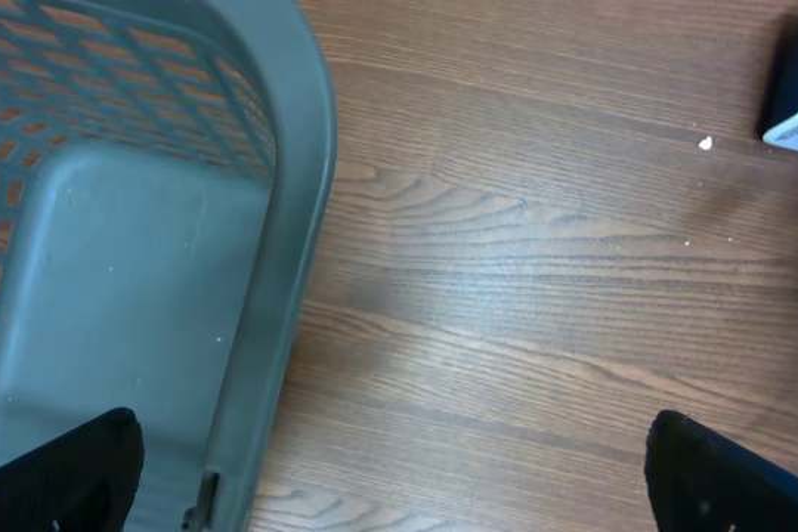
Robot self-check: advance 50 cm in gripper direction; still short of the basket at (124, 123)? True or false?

False.

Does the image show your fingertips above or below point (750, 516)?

In the image, the fingertips are above point (750, 516).

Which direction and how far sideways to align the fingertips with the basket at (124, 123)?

My estimate is 187 mm to the left.

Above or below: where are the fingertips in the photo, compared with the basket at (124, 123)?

In the photo, the fingertips are below the basket at (124, 123).

